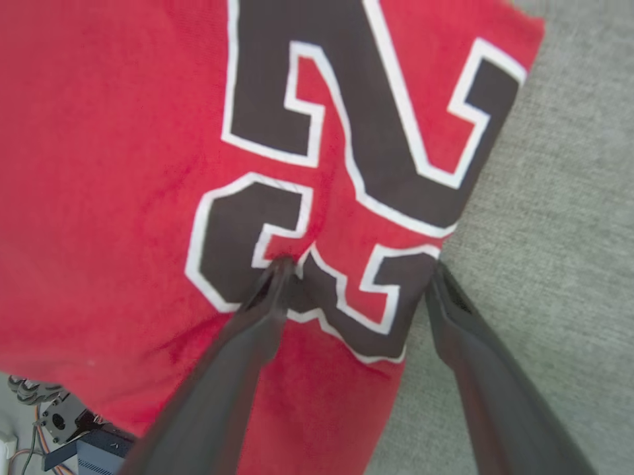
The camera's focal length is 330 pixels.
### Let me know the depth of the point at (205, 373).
6.6cm.

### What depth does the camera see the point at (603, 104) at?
Somewhere near 7.3cm.

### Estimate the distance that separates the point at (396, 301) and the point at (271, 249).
Close to 4.1cm.

